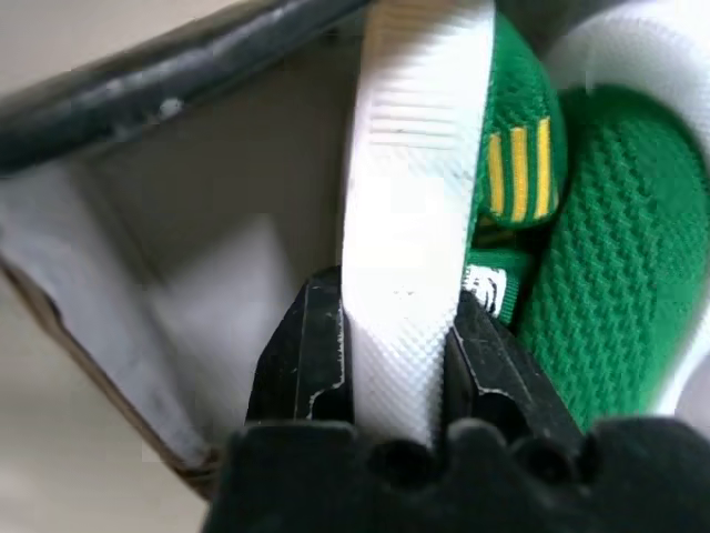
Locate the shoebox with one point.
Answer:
(166, 210)

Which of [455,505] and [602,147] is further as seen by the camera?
[602,147]

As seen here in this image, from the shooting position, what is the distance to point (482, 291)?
8.0 centimetres

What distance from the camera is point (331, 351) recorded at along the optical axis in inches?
2.47

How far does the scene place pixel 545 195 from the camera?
3.02 inches

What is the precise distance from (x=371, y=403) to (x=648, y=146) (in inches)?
2.51

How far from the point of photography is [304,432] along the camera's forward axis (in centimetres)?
5.9

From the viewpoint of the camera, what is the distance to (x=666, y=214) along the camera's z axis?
0.243ft

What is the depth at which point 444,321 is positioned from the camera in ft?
0.223

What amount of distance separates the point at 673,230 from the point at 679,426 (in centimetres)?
3.4

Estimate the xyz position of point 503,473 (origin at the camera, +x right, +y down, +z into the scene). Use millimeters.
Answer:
(19, 26, 55)

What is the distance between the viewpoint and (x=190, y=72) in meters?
0.066

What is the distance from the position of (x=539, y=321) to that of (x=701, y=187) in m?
0.036

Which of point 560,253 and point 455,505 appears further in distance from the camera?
point 560,253

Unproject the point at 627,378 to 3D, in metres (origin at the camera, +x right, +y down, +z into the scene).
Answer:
(0.051, 0.020, 0.079)

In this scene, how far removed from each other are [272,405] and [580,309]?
5.6cm

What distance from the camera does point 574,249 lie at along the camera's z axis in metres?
0.078
